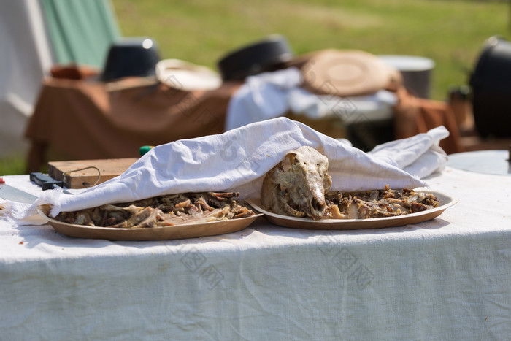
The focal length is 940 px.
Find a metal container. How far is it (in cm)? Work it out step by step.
Position in the image: (255, 58)
Endpoints: (220, 71), (289, 47)
Apparent span = sqrt((289 - 220)^2 + (71 - 47)^2) = 73 px
True span ≈ 23.4 cm
Depth = focal length * true span / apparent span = 940 * 23.4 / 73 = 301.3 cm
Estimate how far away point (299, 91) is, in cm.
282.4
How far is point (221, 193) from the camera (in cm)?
156.4
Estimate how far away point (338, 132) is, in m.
2.79
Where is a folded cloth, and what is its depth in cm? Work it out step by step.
Position in the image: (236, 167)
Endpoints: (38, 202), (426, 147)
Apparent span = sqrt((426 - 38)^2 + (202 - 147)^2) = 392 px
True span ≈ 66.2 cm
Depth = focal length * true span / apparent span = 940 * 66.2 / 392 = 158.7 cm
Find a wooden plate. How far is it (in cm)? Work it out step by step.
Position in the image: (149, 232)
Endpoints: (39, 212), (260, 215)
Apparent span = sqrt((260 - 39)^2 + (215 - 212)^2) = 221 px
True span ≈ 35.0 cm
Depth = focal length * true span / apparent span = 940 * 35.0 / 221 = 148.9 cm
